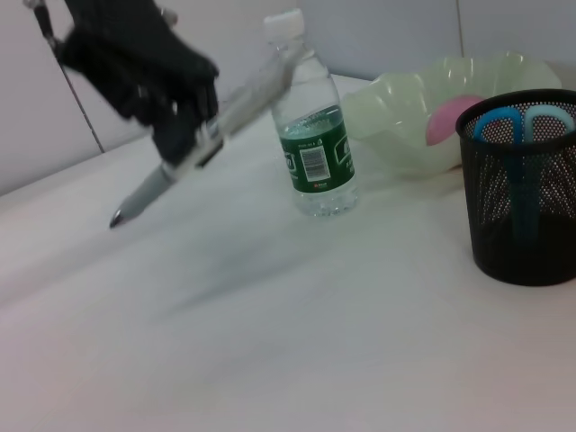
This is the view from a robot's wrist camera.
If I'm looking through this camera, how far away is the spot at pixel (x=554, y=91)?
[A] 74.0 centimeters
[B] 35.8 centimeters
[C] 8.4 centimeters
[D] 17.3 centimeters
B

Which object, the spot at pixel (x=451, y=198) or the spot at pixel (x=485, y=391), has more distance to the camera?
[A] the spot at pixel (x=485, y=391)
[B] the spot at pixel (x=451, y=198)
B

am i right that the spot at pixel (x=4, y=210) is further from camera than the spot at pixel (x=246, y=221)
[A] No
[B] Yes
B

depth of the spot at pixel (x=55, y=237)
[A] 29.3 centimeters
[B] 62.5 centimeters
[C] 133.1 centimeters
B

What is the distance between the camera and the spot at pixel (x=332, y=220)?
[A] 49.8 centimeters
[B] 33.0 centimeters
A

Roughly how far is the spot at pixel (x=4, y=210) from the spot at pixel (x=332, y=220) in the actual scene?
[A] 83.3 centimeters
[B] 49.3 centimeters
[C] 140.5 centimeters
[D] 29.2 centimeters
B

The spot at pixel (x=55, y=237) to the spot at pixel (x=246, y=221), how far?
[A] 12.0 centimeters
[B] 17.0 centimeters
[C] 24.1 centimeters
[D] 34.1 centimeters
C

